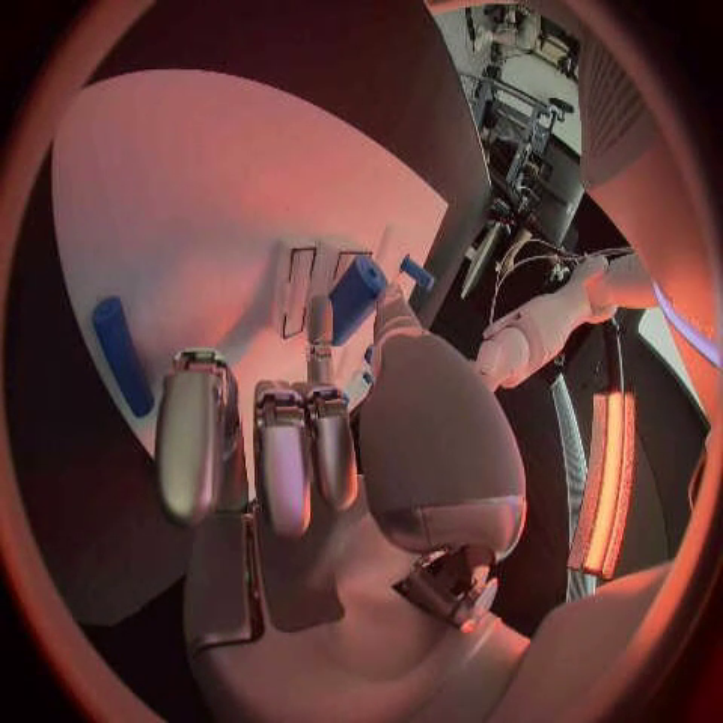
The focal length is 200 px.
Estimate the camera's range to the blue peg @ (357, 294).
roughly 136mm
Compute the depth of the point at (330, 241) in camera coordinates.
roughly 140mm
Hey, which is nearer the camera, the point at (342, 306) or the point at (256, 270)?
the point at (256, 270)
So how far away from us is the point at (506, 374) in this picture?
roughly 304mm
